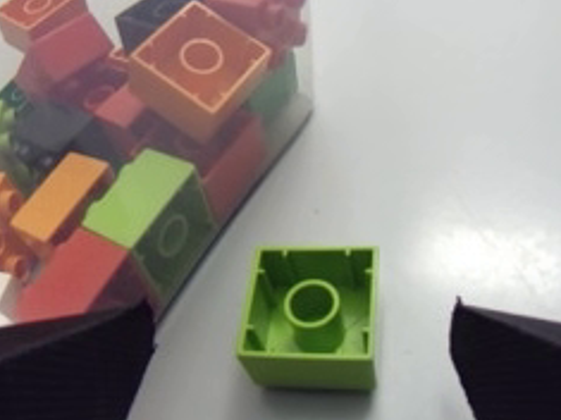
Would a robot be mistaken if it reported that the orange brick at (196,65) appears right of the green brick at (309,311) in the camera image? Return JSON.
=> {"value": "yes"}
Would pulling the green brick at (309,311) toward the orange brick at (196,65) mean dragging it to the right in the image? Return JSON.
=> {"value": "no"}
